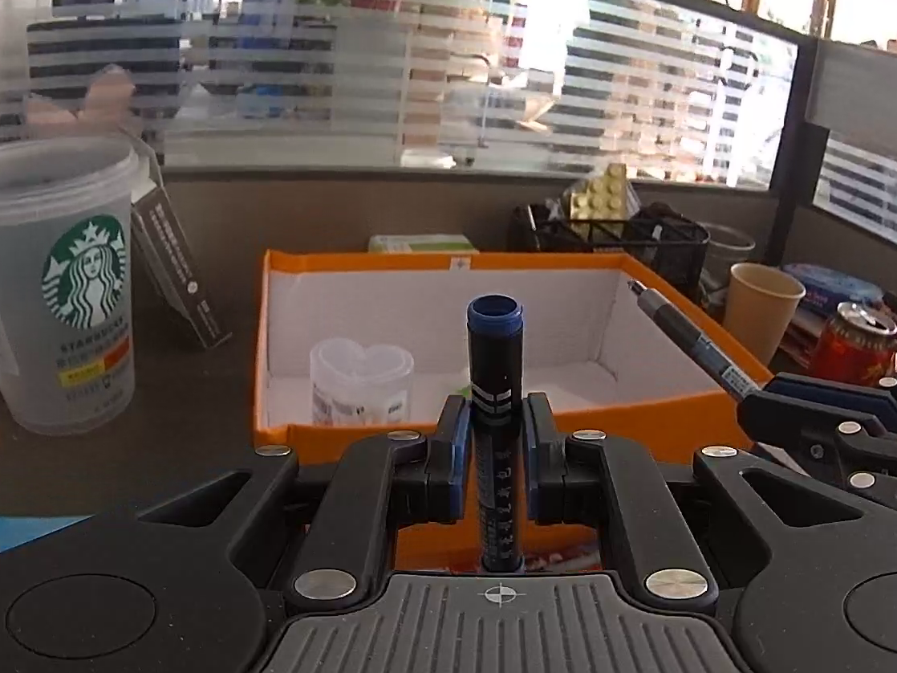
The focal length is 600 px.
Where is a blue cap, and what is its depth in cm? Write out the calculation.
Pixel: (494, 316)
Edge pixels: (467, 315), (522, 315)
Span in pixels = 522 - 467 = 55 px
Actual span ≈ 1.1 cm
Distance = focal length * actual span / span in pixels = 600 * 1.1 / 55 = 12.0 cm
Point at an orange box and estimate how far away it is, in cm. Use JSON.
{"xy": [606, 367], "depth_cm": 51.7}
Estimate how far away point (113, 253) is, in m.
0.318
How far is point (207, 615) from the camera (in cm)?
5.1
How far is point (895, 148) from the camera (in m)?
0.592
